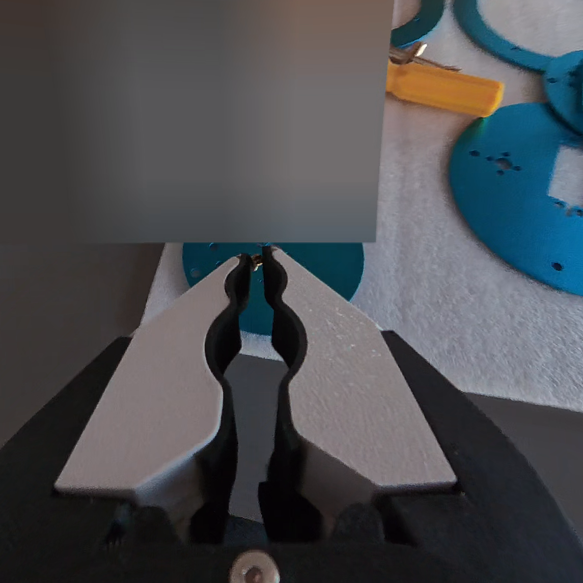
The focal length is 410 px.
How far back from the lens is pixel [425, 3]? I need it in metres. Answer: About 0.276 metres from the camera.
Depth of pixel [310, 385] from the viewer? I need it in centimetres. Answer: Maybe 8.3 centimetres.
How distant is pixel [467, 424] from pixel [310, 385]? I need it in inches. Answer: I get 1.1 inches.
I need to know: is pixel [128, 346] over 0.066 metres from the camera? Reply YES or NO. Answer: YES.
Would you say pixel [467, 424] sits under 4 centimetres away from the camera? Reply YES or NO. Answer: NO.
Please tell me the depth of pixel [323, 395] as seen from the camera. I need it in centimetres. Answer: Looks like 8.1 centimetres.
